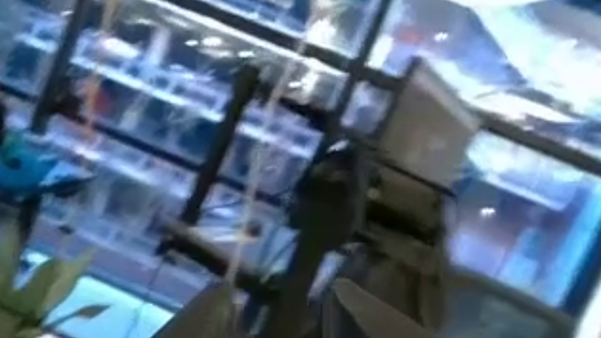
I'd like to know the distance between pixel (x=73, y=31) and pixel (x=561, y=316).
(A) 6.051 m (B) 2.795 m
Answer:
(B) 2.795 m
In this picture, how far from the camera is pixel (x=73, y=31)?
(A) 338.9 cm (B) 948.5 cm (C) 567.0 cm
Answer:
(A) 338.9 cm
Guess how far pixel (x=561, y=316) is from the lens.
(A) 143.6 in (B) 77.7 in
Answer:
(B) 77.7 in
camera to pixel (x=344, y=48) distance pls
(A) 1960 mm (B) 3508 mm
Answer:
(B) 3508 mm
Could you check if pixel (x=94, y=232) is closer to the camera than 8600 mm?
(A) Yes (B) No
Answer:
(A) Yes
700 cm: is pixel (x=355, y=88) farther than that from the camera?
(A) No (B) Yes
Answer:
(A) No
